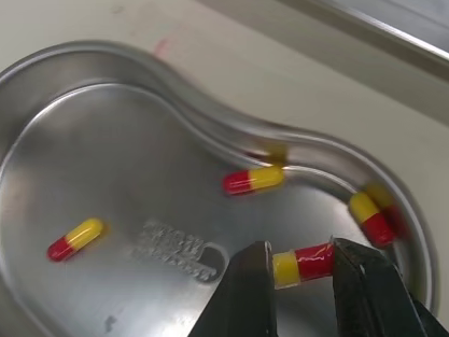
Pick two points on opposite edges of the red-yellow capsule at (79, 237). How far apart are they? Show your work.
True span: about 2.4 cm
Edge pixels: (49, 258), (101, 222)
Apparent span = sqrt((101 - 49)^2 + (258 - 222)^2) = 63 px
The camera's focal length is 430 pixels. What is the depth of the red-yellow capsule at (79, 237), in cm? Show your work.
Distance from the camera = focal length * true span / apparent span = 430 * 2.4 / 63 = 16.4 cm
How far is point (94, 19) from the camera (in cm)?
19.3
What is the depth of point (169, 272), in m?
0.161
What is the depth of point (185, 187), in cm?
16.6
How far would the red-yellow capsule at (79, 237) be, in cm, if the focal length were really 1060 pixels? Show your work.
Distance from the camera = focal length * true span / apparent span = 1060 * 2.4 / 63 = 40.4 cm
